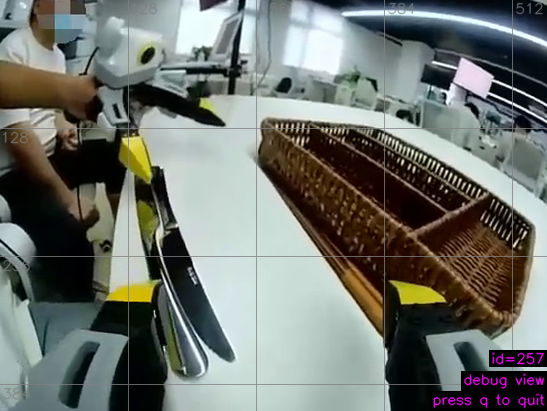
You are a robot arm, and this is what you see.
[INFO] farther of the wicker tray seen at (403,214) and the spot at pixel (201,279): the wicker tray seen at (403,214)
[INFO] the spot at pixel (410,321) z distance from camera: 0.07 m
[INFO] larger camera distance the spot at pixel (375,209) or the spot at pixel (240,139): the spot at pixel (240,139)
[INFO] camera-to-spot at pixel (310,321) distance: 0.14 m
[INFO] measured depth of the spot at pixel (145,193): 0.22 m
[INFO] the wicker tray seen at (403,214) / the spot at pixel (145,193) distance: 0.27 m
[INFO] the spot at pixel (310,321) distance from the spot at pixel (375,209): 0.09 m
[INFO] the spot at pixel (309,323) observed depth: 0.14 m
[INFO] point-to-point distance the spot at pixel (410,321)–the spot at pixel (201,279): 0.13 m
